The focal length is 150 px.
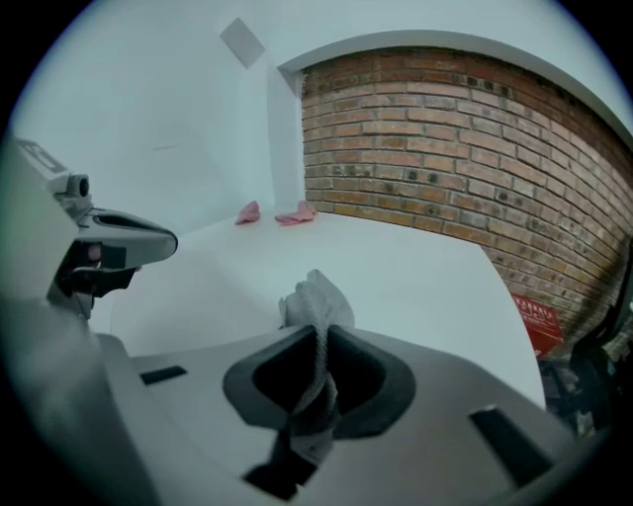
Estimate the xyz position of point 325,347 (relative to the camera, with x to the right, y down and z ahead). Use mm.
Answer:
(2, 67, 94)

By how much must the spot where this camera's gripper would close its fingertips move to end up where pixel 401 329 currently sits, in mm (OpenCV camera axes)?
(84, 23, 21)

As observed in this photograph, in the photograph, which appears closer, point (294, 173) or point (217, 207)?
point (217, 207)

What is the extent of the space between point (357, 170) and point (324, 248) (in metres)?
0.473

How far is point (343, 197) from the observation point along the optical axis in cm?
66.0

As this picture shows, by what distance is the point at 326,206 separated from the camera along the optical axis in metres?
0.725

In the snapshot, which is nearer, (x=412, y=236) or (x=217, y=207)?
(x=412, y=236)

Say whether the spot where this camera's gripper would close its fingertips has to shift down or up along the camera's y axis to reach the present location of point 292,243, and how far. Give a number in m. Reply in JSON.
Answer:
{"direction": "up", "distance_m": 0.071}

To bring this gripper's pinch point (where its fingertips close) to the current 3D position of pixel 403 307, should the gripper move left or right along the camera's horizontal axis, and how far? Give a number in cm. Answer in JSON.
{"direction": "right", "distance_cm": 9.8}

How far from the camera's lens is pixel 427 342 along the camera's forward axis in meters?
0.110

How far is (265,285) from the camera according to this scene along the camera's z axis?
0.624ft

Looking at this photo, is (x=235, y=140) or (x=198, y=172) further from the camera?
(x=235, y=140)

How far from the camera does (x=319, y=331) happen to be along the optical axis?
96 mm

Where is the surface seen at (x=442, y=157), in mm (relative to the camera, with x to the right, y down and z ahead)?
(428, -340, 391)

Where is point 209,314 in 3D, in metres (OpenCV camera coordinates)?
(-0.132, 0.073, 0.142)

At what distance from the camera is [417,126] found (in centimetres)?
38.7

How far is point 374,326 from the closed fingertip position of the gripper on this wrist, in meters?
0.067

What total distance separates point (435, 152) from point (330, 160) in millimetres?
430

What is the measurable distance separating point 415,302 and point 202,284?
11.60 inches

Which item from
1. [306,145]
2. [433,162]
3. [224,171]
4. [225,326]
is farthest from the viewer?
[306,145]

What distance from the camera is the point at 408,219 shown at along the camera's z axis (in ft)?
1.814

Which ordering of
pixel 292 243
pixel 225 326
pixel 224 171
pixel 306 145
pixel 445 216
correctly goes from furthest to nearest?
pixel 306 145, pixel 224 171, pixel 445 216, pixel 292 243, pixel 225 326

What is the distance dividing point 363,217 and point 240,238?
516mm

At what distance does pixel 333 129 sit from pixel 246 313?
733 mm

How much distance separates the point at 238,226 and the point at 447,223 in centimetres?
74.3

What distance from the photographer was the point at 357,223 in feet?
1.322

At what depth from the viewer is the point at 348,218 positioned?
44.4 centimetres
